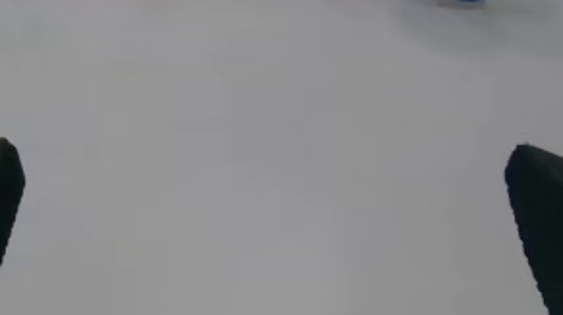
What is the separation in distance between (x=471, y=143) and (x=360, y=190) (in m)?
0.085

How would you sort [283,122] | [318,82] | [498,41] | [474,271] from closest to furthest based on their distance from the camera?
[474,271] < [283,122] < [318,82] < [498,41]

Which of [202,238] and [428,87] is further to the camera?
[428,87]

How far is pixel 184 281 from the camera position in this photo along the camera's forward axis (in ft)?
0.890

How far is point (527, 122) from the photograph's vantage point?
40.5cm

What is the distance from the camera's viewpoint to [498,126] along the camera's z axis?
0.397m

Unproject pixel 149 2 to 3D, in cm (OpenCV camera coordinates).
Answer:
(-9.5, -11.1, 44.9)

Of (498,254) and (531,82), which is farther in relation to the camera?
(531,82)

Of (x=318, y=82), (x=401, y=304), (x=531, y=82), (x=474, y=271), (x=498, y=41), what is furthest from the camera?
(x=498, y=41)

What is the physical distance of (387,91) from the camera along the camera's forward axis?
40.9 centimetres

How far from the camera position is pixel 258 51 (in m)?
0.423

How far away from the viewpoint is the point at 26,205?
0.945 ft

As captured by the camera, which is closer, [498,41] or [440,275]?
[440,275]

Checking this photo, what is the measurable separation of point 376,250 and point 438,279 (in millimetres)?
31

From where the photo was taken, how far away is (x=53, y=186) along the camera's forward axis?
11.83 inches

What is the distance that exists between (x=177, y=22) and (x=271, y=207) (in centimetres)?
18.3

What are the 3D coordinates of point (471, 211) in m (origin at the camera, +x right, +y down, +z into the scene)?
(0.097, 0.029, 0.335)

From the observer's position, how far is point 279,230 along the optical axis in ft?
0.997

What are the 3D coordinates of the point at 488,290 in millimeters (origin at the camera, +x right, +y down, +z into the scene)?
(94, 62, 297)

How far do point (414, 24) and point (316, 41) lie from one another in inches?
3.38

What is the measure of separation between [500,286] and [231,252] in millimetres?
126

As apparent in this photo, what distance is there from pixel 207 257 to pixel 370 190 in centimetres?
10.0

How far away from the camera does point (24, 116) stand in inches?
13.22
